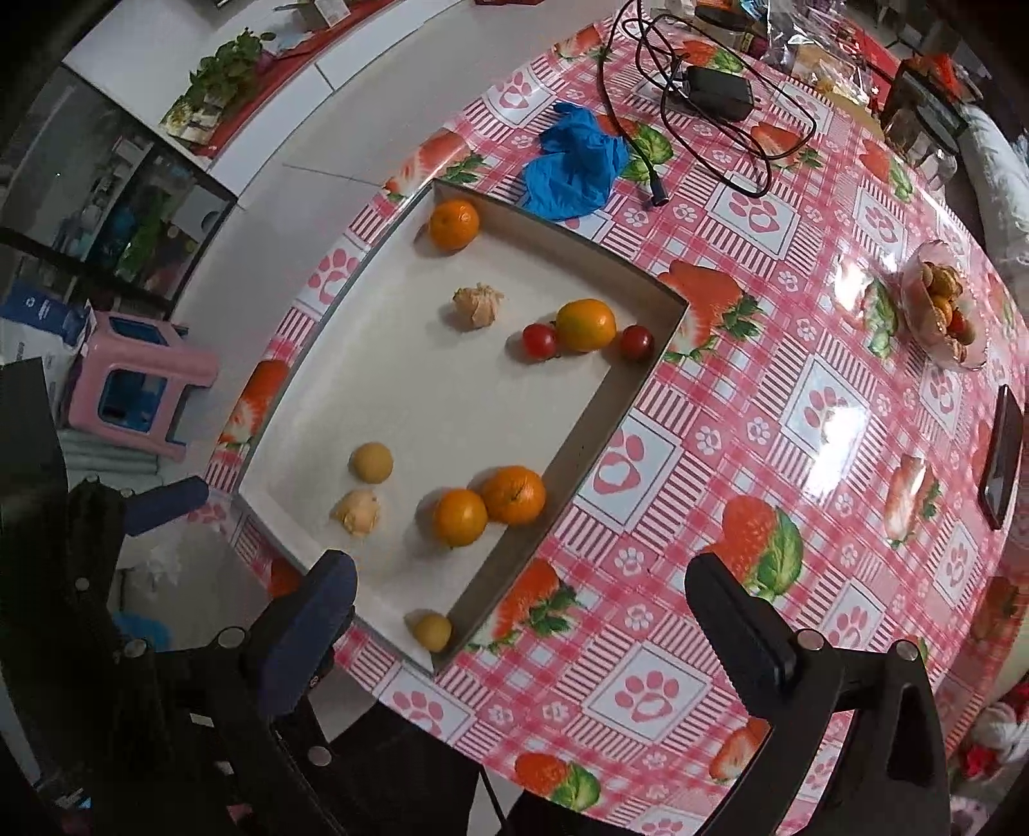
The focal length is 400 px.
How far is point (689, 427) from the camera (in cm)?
24.6
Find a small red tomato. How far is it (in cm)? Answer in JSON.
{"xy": [537, 337], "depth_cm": 25.1}
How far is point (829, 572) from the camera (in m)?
0.221
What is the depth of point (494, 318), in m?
0.275
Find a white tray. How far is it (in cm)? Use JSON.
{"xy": [455, 402], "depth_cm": 27.5}
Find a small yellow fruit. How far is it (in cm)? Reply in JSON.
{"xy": [373, 460], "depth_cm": 26.0}
